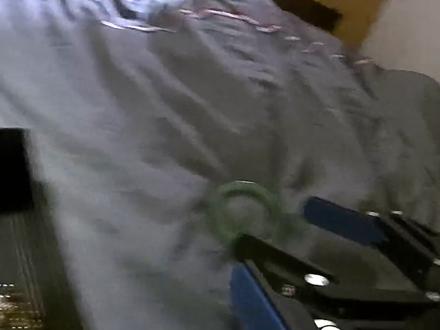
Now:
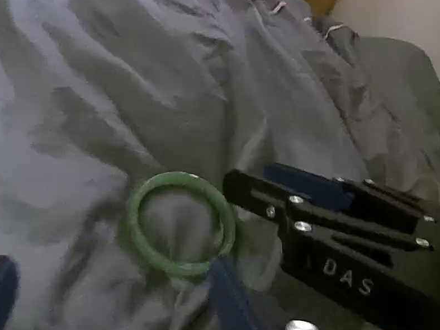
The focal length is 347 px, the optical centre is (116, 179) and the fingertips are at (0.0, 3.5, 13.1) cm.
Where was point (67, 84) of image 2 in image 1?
[163, 115]
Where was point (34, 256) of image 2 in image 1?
[158, 230]
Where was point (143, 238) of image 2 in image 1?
[223, 223]
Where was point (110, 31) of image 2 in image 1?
[186, 70]
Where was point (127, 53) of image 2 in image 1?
[201, 90]
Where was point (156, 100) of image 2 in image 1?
[226, 129]
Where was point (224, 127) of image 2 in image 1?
[274, 149]
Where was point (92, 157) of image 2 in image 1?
[185, 168]
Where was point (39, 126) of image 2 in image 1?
[147, 145]
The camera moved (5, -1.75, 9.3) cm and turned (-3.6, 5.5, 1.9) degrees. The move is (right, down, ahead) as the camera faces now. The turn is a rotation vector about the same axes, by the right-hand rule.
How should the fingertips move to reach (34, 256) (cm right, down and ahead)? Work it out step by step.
Same point in image 1: (158, 230)
Lens distortion: small
Corrected for the turn = (158, 230) rotated by (3.6, -5.5, -1.9) degrees = (126, 207)
Shift in x = 126 - 34 = 92 px
Pixels from centre = 126 - 116 = 10 px
Depth = (focal length * move right - pixels from centre * move ahead) / shift = (347 * 5 - 10 * 9.3) / 92 = (1735 - 93) / 92 = 1642 / 92 = 17.8 cm
Right of the camera ~ -4.4 cm
Down from the camera ~ 4.2 cm
Offset = (right, down, depth) - fingertips = (-4.4, 4.2, 17.8) - (0.0, 3.5, 13.1) = (-4.4, 0.7, 4.7) cm
Is that point where the fingertips would close? no
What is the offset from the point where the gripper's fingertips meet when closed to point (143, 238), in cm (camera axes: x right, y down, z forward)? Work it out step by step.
Same point in image 1: (223, 223)
Lens distortion: too large to triangulate
Estimated depth ~ 20.7 cm
Right of the camera = (x - centre x) * depth / focal length = (143 - 116) * 20.7 / 347 = 1.6 cm
Down from the camera = (y - centre y) * depth / focal length = (238 - 179) * 20.7 / 347 = 3.5 cm
Offset = (right, down, depth) - fingertips = (1.6, 3.5, 20.7) - (0.0, 3.5, 13.1) = (1.6, 0.0, 7.6) cm
Is that point where the fingertips would close? no
